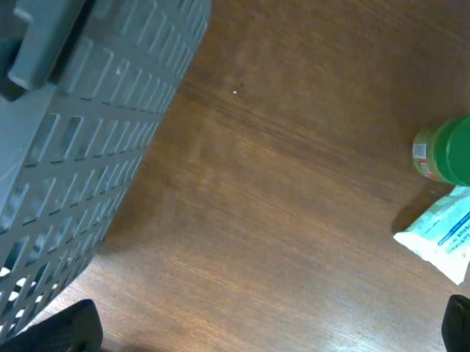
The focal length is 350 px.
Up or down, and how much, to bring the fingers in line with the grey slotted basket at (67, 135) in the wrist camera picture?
About 0.8 inches up.
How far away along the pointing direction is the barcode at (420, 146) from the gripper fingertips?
Roughly 10.8 inches.
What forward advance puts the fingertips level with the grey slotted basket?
Around 4.1 inches to go.
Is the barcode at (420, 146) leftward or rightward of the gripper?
Hmm, right.
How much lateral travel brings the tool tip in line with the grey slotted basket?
Roughly 4.3 inches to the left.
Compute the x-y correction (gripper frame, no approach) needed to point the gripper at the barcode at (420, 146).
Move 5.9 inches to the right and 1.7 inches down.
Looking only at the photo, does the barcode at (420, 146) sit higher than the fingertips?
Yes.
